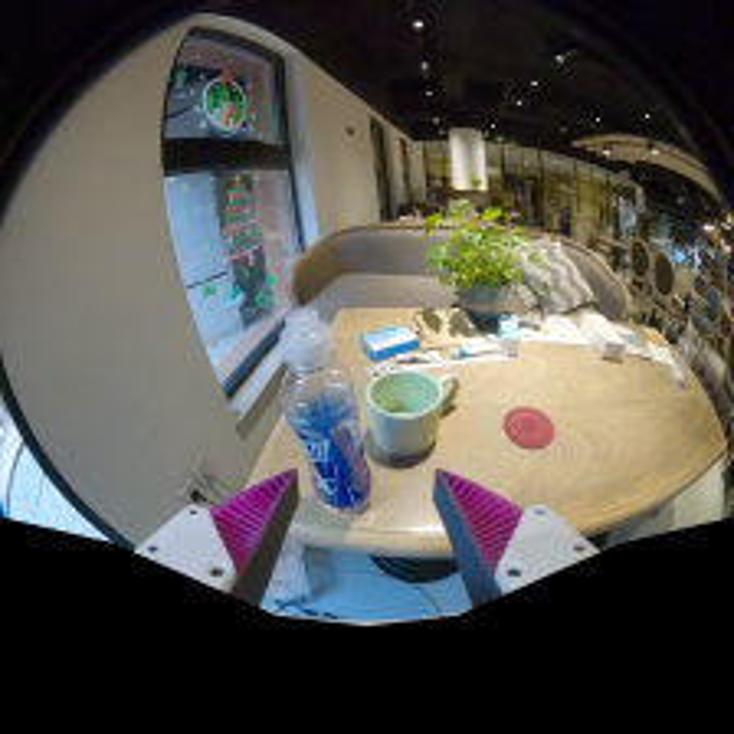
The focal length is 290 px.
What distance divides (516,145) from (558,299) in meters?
5.44

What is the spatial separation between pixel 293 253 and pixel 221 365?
3.116 feet

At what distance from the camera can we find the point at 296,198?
165.3cm

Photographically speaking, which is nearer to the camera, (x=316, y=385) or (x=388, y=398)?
(x=316, y=385)

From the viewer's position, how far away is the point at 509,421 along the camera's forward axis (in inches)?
16.11

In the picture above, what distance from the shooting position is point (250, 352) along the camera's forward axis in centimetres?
140.1

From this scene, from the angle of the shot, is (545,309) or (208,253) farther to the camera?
(545,309)

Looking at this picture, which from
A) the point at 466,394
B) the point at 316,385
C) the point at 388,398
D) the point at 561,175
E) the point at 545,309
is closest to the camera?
the point at 316,385

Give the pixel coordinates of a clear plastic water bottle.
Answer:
(326, 437)

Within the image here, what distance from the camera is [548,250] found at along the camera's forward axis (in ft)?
4.16

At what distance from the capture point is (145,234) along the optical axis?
53.1 cm

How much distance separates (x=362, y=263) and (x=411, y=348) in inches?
46.92

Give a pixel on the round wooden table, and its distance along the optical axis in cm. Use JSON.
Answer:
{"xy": [591, 427], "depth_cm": 36.2}

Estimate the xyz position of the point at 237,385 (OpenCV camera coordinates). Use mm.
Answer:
(-623, 93, 1260)

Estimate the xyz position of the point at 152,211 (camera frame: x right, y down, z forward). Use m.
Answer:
(-0.618, -0.440, 0.536)

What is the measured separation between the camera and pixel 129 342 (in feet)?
1.76

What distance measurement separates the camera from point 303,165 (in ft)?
5.01

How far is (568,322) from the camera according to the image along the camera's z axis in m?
0.67

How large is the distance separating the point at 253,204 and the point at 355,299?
77.9cm
